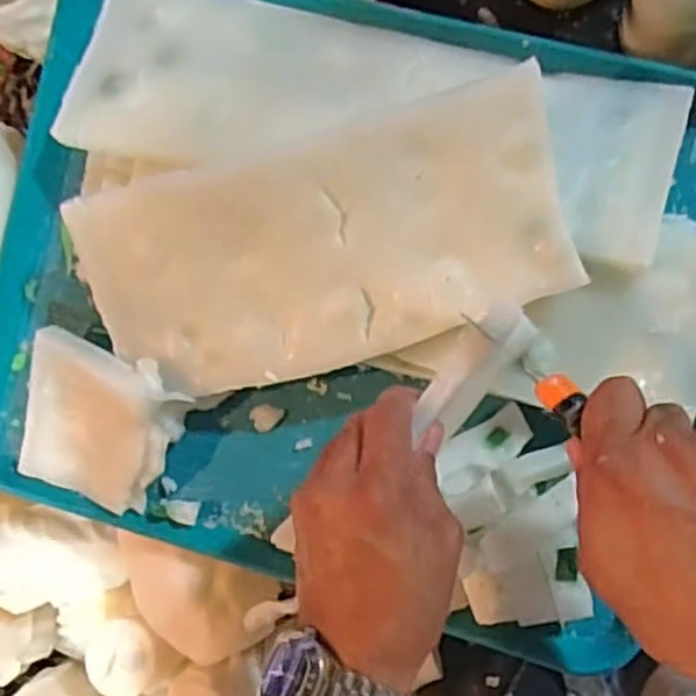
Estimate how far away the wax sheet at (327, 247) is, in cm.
45.0
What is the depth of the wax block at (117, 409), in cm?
50.6
